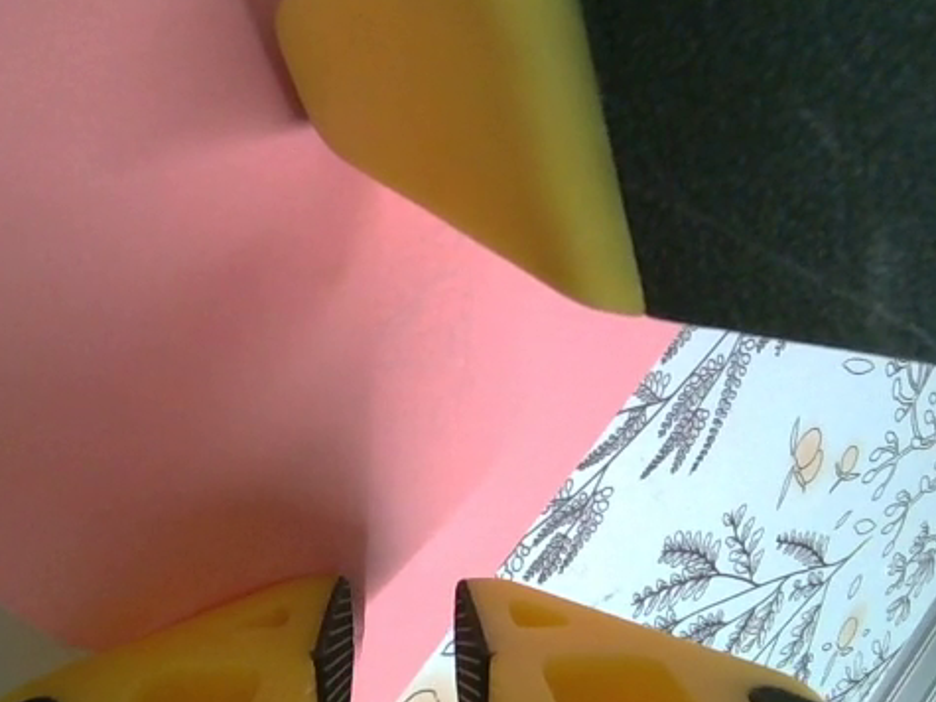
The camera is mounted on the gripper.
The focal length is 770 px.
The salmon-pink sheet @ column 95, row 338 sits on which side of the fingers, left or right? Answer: Easy: left.
